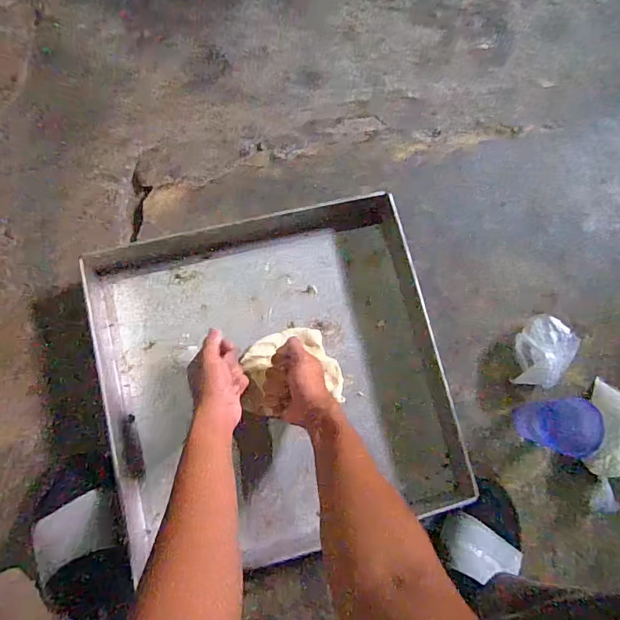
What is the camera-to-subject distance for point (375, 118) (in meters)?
0.733

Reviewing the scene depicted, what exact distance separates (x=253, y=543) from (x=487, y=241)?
0.570 meters

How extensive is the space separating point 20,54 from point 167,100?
23.8 cm

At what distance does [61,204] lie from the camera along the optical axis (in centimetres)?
68.2

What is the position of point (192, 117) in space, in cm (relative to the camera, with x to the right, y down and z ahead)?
(-18.8, -30.8, 71.0)

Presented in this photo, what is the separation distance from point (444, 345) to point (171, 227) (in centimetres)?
45.6

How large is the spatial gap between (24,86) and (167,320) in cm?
43.7

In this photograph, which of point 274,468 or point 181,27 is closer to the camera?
point 274,468

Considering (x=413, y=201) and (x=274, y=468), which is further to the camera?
(x=413, y=201)

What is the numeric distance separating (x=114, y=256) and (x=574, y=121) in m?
0.793

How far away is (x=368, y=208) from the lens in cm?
66.0

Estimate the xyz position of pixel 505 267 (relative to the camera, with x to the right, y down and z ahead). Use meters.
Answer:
(0.306, -0.067, 0.693)

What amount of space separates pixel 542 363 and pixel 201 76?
2.275 feet

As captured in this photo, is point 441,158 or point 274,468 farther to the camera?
point 441,158

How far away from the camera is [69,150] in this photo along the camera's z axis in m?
0.689

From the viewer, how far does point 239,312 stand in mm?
675

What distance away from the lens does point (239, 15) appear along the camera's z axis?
2.436 ft

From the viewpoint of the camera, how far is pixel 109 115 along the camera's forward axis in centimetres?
70.3

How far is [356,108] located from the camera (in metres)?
0.725

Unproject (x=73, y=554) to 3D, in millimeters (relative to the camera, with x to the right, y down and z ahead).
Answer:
(-284, 294, 534)

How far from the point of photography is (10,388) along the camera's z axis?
0.645 meters
